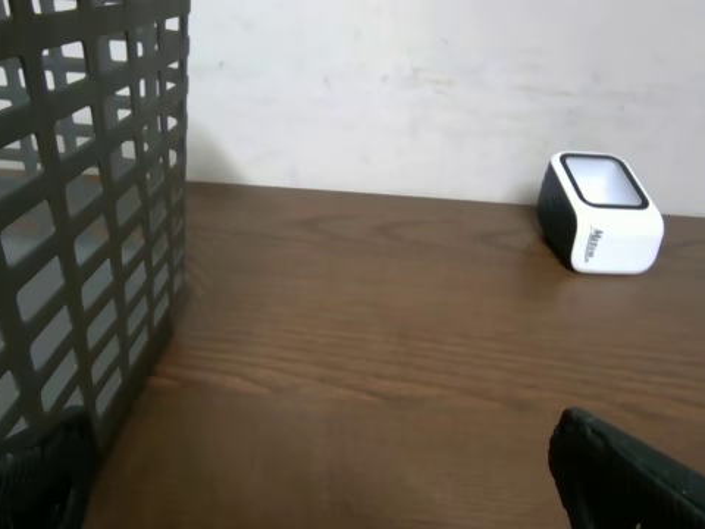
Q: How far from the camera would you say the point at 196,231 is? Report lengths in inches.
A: 19.4 in
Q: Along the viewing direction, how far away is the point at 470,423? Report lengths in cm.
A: 31.4 cm
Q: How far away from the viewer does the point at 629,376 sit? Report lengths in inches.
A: 14.4 in
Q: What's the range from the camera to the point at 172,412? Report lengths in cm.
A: 29.8 cm
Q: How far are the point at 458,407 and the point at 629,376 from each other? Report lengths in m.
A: 0.140 m
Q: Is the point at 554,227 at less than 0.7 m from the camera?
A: yes
